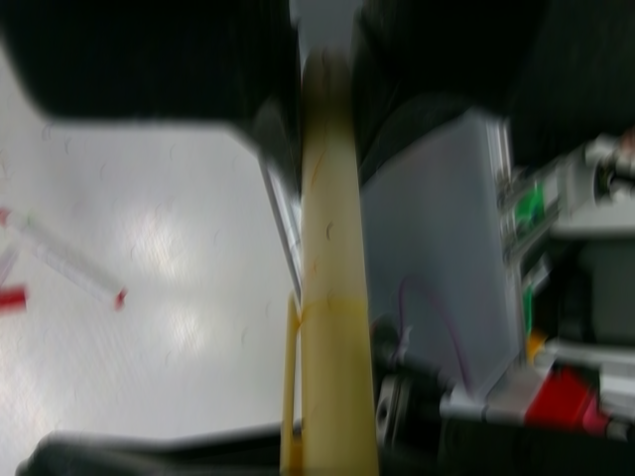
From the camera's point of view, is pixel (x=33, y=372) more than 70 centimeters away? no
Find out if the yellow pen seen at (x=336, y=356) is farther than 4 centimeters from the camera yes
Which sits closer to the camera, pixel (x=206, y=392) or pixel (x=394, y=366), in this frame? pixel (x=206, y=392)
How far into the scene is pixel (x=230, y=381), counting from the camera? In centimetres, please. about 42.0 centimeters
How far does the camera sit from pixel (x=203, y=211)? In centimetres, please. about 38.5 centimeters
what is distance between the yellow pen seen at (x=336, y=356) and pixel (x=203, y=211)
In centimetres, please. about 33.4 centimeters
